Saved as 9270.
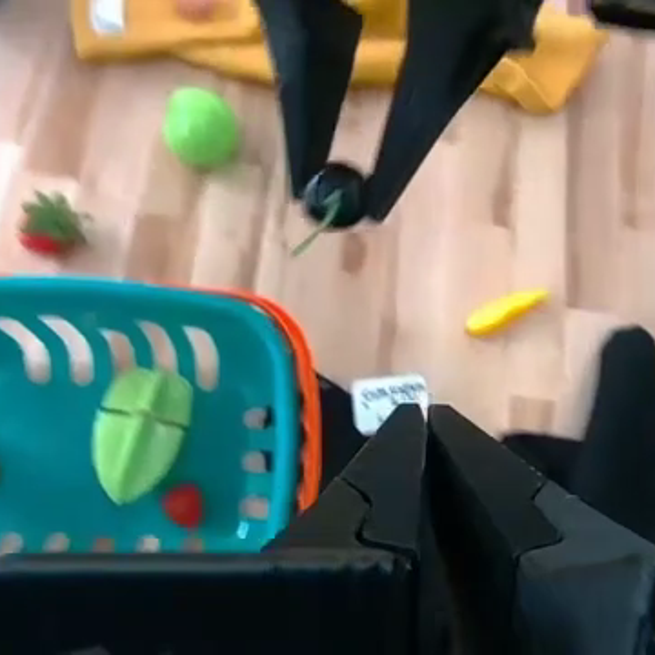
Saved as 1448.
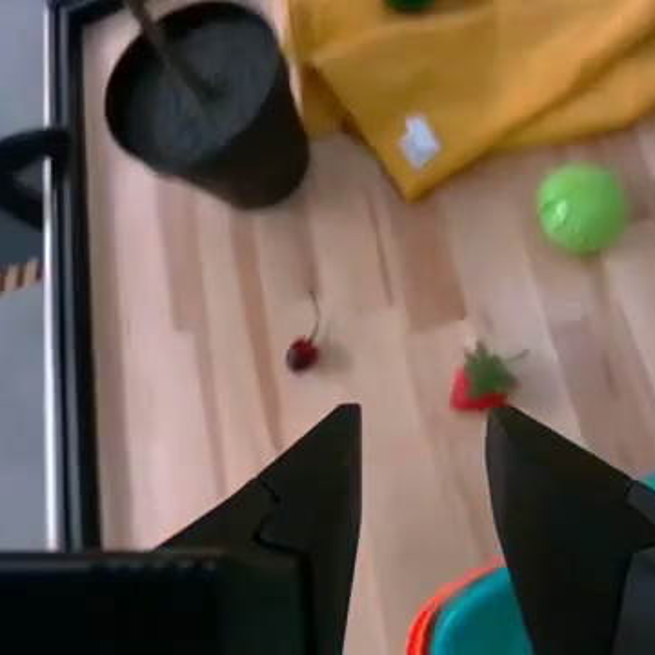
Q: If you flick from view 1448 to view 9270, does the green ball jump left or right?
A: left
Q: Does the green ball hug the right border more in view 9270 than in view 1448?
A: no
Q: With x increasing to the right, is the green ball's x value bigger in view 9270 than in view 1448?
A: no
